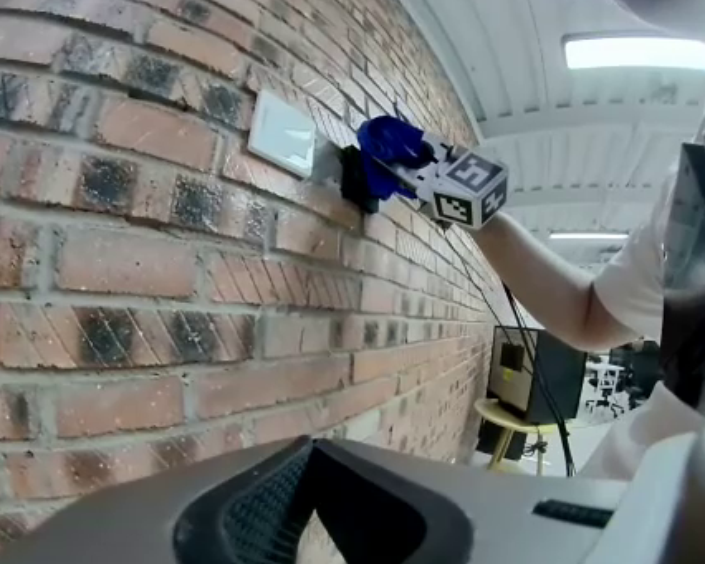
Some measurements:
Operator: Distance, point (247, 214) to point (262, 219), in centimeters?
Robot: About 1.9 centimeters
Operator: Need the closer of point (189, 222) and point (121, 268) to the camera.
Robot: Point (121, 268)
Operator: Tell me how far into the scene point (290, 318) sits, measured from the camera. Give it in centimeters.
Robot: About 28.9 centimeters
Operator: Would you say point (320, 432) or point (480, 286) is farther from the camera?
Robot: Point (480, 286)
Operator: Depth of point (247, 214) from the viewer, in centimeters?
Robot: About 24.5 centimeters
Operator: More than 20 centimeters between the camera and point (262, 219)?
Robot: Yes
